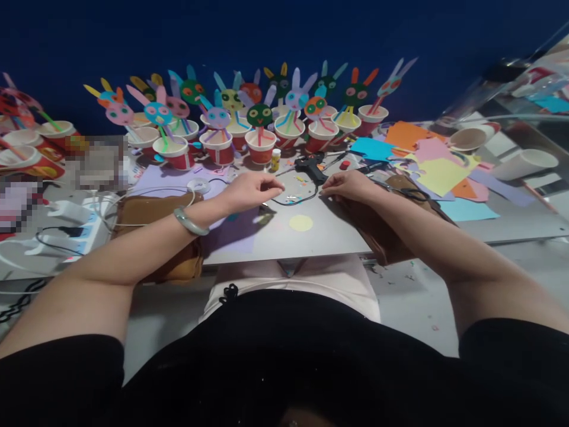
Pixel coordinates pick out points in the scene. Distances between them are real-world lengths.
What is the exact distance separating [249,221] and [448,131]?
676 millimetres

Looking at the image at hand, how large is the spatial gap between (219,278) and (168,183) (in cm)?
35.1

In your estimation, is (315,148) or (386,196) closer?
(386,196)

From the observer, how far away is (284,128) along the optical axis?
18.20 inches

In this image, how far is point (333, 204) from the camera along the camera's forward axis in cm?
42.9

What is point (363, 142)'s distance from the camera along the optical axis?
0.541 m

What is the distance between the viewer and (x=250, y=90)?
427 mm

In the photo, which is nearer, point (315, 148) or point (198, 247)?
point (198, 247)

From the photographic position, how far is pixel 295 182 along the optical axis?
46.0cm

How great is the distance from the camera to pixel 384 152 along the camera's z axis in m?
0.523

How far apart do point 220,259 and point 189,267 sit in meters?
0.058

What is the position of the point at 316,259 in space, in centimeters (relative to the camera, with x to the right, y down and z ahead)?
(9.8, 19.3, 60.1)

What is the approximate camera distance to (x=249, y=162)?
0.484 metres

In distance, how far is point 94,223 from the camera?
33.4cm

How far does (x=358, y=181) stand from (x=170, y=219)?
1.076 feet

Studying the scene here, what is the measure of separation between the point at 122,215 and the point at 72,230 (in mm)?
90

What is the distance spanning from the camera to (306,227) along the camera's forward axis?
0.403 metres

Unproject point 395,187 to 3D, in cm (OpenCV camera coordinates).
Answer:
(23.2, -7.4, 42.2)

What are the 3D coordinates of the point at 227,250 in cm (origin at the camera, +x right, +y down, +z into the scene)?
(-11.4, 9.7, 36.5)

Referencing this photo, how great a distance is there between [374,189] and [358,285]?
12.94 inches
